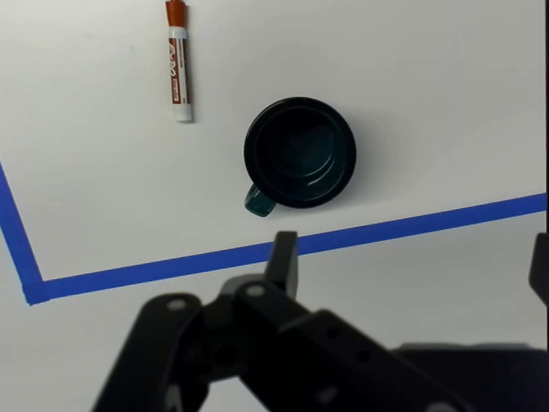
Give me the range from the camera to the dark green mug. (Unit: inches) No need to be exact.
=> 19 inches
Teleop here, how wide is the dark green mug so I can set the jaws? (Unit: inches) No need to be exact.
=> 4 inches
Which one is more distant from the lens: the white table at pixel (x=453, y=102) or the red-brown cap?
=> the white table
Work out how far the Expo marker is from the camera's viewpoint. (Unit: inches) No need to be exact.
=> 17 inches
